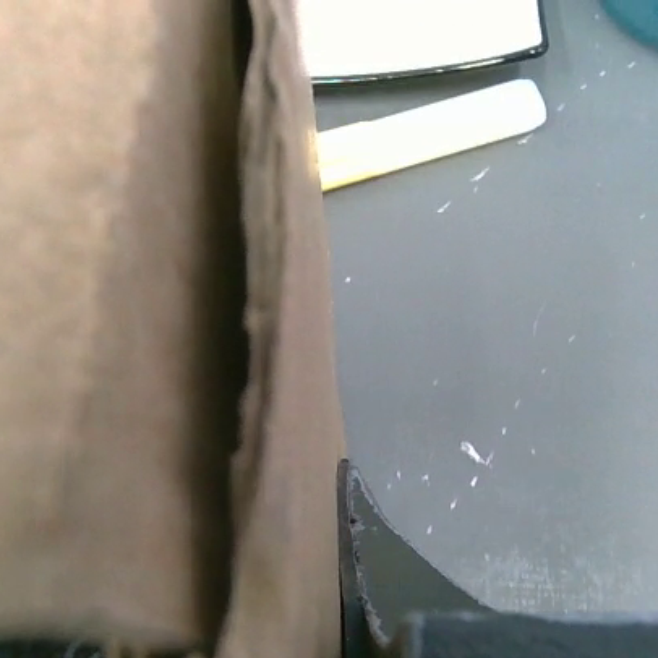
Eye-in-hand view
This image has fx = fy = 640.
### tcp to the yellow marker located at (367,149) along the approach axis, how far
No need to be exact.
It's 17 cm.

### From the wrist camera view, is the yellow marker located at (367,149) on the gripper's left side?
no

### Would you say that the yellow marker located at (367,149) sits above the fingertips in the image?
Yes.

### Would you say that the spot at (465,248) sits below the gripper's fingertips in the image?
No.

